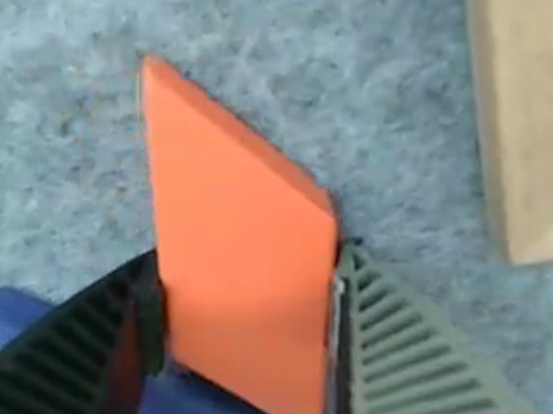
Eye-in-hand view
### How far does the camera sit from pixel [117, 156] (mm)?
Maybe 105mm.

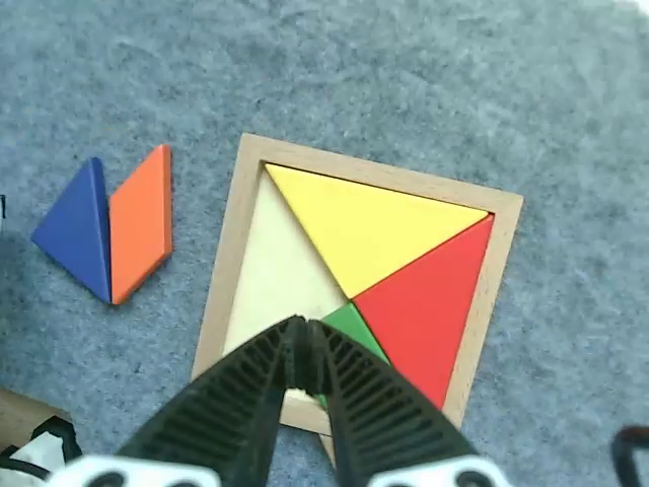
### How far does the camera sit from the square wooden tray at [228, 255] (mm)?
Maybe 201mm.

